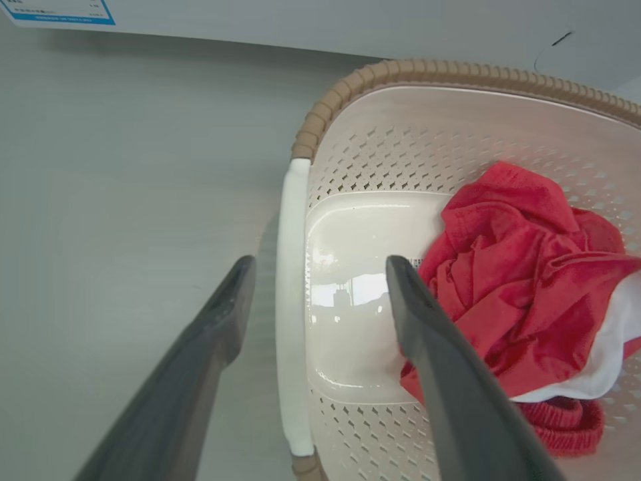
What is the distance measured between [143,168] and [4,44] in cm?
15.1

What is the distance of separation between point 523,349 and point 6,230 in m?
0.372

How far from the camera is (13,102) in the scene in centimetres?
24.6

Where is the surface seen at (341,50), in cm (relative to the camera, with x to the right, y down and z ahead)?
(1.8, -15.9, 27.4)

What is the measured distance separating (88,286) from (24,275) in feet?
0.147

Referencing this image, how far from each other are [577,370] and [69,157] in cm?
39.2

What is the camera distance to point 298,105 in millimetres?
304

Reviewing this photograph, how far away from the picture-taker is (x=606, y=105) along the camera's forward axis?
18.8 centimetres

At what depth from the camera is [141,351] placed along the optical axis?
0.236 metres

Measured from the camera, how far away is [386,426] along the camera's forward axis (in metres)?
0.218

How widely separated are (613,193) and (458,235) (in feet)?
0.379

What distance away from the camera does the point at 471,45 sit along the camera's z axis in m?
0.265

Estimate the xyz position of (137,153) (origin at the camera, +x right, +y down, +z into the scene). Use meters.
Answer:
(-0.150, -0.071, 0.265)

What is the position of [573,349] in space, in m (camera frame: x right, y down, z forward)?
(0.160, 0.068, 0.196)

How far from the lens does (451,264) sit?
0.248m

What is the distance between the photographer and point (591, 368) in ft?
0.621

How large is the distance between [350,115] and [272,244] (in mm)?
130

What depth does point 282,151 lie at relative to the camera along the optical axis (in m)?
0.292
